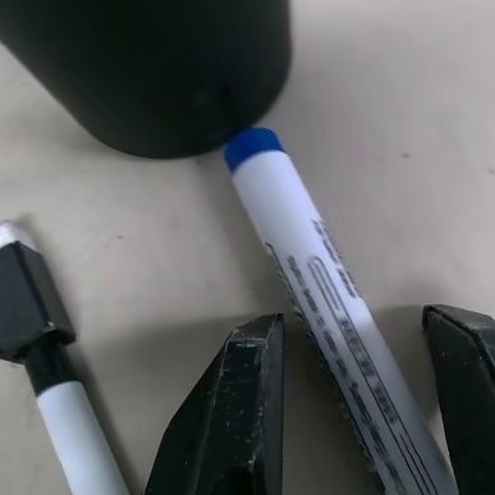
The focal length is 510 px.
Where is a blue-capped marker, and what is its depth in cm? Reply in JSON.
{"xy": [412, 468], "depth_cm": 9.0}
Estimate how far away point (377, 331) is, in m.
0.100
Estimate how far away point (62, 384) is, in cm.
10.4
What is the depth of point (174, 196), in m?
0.125
